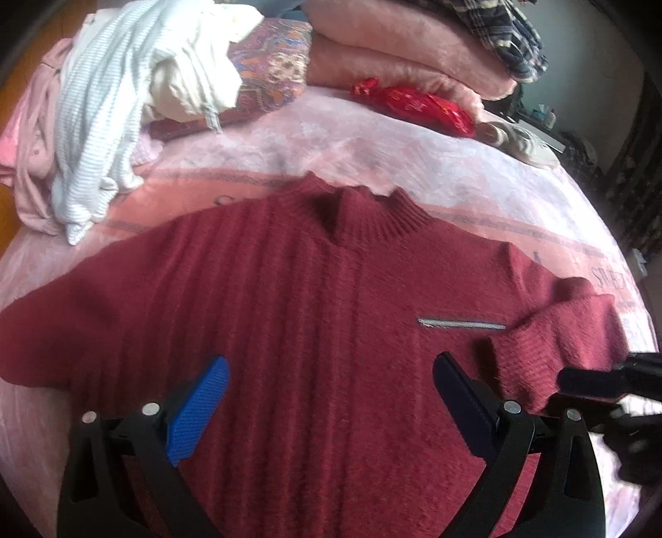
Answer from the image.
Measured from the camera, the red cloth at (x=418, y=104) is 43.1 centimeters away.
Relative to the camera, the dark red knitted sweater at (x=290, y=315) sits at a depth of 18.1 centimeters.
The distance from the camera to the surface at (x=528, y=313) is 18.9 centimeters.
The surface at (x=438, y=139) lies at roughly 40.5 centimeters from the camera.
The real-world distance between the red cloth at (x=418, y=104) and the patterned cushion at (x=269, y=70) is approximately 33.4 centimeters.
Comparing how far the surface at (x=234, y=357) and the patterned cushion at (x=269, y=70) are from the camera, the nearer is the surface at (x=234, y=357).
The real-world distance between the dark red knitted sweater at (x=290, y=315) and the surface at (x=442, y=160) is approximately 35.1 centimeters.
